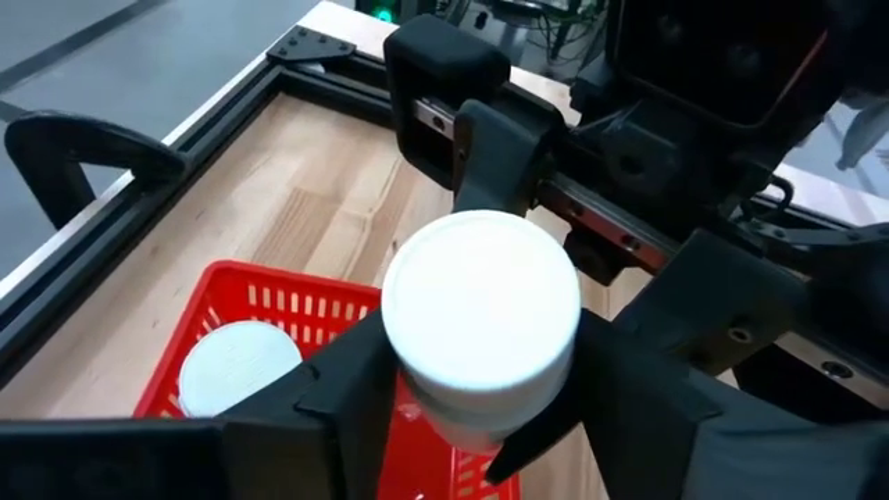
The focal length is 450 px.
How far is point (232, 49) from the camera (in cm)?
186.7
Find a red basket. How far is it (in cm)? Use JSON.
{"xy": [313, 306], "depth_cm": 22.7}
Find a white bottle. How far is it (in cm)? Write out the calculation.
Location: (479, 284)
Edge pixels: (406, 372), (574, 268)
Apparent span = √((574 − 406)² + (372 − 268)²) = 198 px
Physical span ≈ 3.5 cm
Distance from the camera = focal length × physical span / apparent span = 450 × 3.5 / 198 = 8.0 cm
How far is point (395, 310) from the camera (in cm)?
8.0
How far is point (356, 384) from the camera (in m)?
0.072
